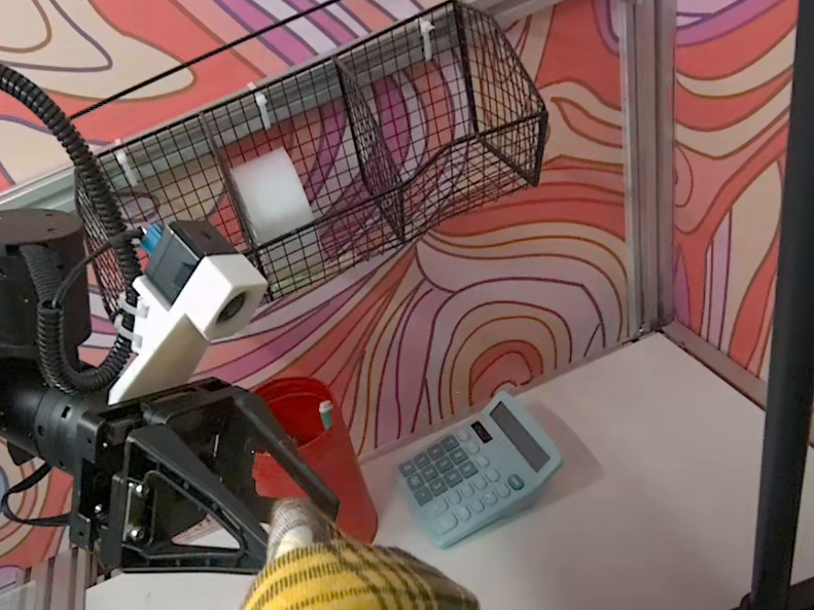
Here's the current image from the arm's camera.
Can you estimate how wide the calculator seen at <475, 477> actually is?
5.7 inches.
